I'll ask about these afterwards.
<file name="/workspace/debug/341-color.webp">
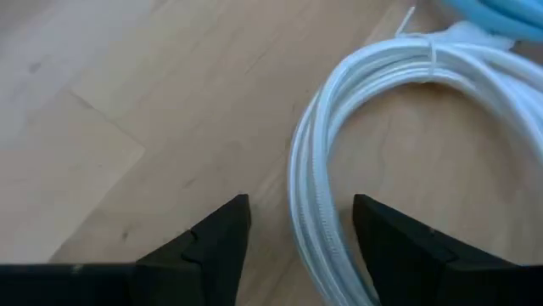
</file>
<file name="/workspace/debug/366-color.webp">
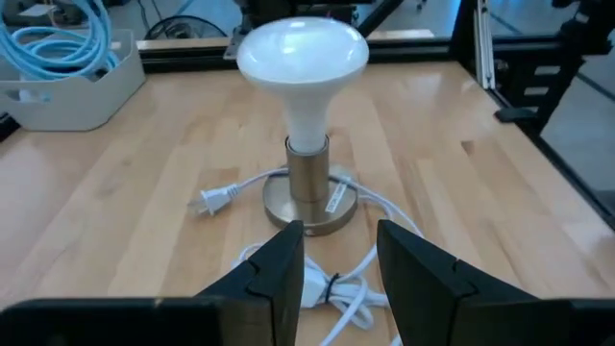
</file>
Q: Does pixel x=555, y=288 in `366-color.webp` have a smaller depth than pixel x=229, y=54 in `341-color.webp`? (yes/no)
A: no
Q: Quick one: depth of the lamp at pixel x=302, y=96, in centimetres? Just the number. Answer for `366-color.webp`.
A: 20.4
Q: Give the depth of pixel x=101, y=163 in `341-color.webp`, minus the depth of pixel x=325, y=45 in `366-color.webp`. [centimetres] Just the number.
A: -11.4
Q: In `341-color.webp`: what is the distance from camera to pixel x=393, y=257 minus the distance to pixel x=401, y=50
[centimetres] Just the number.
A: -3.8
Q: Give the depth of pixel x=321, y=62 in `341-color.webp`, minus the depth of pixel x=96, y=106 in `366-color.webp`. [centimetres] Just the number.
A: -32.1
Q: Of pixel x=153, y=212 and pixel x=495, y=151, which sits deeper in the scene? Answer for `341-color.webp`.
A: pixel x=495, y=151
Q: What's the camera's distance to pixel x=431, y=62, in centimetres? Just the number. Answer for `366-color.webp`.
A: 58.0
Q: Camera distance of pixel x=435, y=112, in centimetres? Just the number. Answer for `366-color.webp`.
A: 45.5
